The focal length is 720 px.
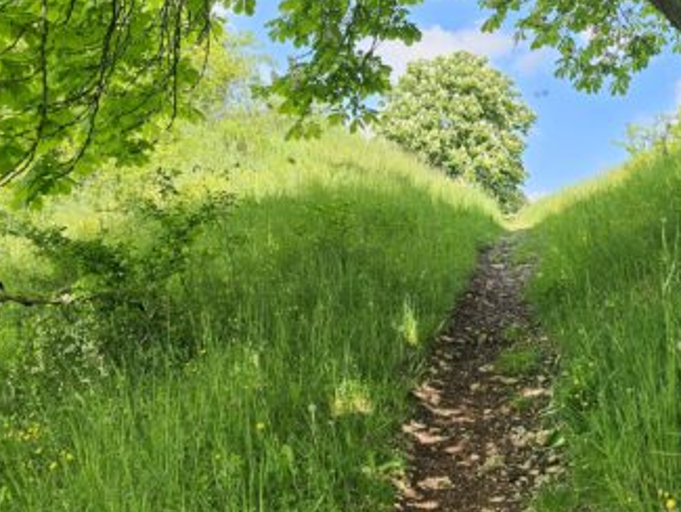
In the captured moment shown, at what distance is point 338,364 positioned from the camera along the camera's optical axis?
603 centimetres

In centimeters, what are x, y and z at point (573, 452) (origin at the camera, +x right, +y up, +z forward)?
(150, -125, 457)

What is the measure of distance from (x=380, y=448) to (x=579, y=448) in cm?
144

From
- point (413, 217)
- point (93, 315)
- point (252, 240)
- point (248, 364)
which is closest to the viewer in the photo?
point (248, 364)

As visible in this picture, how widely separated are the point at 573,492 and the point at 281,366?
2363 millimetres

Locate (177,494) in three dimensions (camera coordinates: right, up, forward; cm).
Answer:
(-92, -136, 442)

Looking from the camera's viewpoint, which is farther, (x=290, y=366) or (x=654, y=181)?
(x=654, y=181)

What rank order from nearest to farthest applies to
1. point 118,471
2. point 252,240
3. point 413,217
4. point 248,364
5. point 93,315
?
point 118,471
point 248,364
point 93,315
point 252,240
point 413,217

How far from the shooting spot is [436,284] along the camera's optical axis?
8.97 meters

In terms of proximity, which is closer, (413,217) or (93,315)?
(93,315)

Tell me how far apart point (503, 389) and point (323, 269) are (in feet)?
8.20

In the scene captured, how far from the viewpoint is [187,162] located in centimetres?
1510

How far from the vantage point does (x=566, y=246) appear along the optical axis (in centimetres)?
954

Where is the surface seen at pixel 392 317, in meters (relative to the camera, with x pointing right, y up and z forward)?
(0.54, -0.60, 7.21)

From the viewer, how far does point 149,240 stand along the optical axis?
34.5 feet

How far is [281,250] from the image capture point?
29.4 ft

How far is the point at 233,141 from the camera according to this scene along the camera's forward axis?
1626 centimetres

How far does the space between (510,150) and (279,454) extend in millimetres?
42613

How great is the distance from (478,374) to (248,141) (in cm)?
1051

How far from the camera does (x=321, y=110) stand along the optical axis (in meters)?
8.04

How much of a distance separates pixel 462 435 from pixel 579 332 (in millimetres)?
1300

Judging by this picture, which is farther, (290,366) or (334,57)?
(334,57)

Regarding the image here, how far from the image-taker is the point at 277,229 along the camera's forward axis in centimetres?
1000
